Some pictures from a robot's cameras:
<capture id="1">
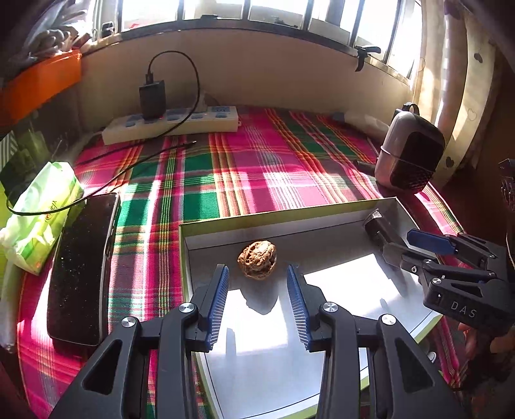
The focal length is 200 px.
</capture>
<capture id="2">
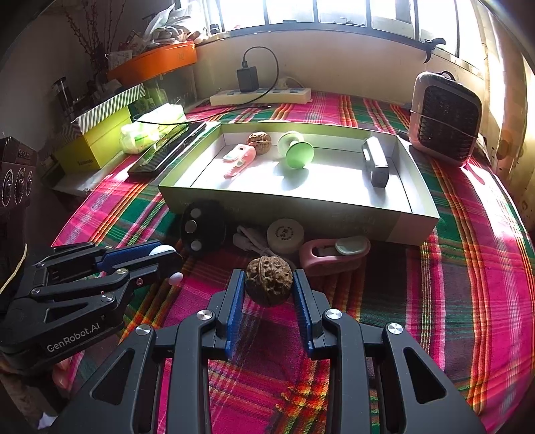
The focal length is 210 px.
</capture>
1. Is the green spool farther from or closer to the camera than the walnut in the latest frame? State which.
Farther
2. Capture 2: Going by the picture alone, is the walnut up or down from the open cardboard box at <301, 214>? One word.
Down
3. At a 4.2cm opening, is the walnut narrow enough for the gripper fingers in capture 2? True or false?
True
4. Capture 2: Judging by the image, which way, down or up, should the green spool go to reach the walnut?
Down
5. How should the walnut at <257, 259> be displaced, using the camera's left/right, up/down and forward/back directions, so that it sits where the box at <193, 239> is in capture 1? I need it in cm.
Left: 5.3cm, up: 1.2cm, forward: 1.5cm
